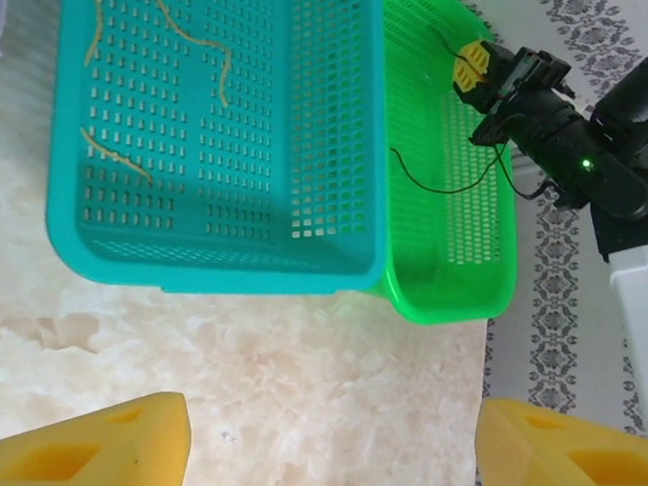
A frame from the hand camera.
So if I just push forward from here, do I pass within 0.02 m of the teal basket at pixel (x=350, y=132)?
no
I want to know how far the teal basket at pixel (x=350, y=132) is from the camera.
0.435 m
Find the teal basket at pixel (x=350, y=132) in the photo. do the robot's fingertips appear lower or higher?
lower
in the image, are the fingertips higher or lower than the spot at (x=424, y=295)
lower
